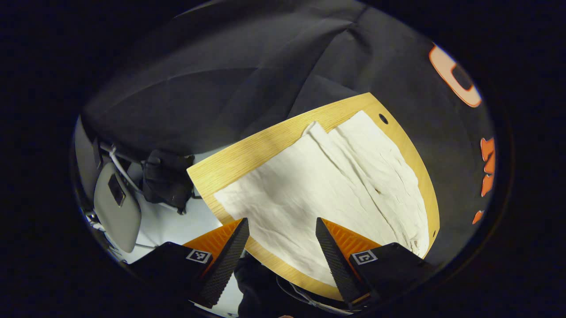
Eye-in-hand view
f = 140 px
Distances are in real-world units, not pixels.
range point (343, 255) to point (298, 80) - 66.0 centimeters
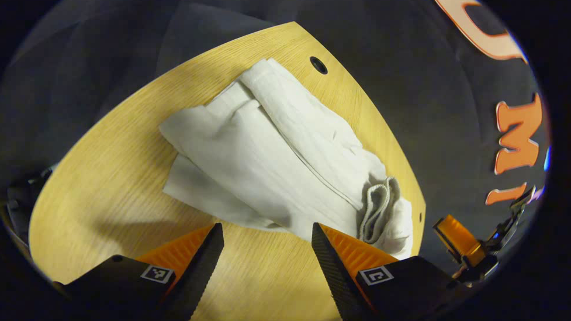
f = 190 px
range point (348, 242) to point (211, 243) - 10.0 centimeters
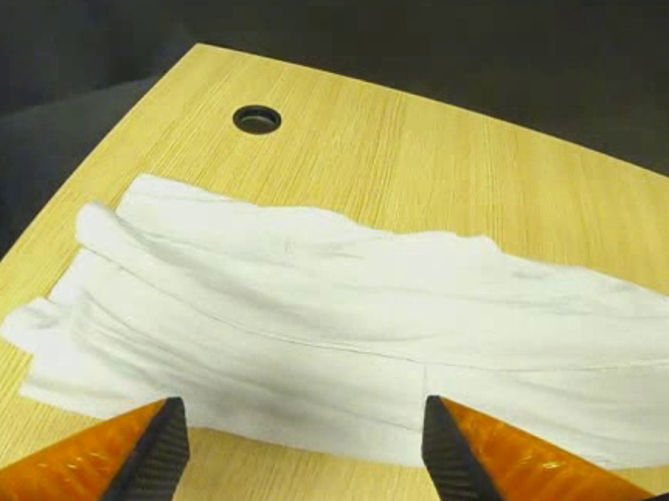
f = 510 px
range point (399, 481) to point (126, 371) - 22.8 centimeters
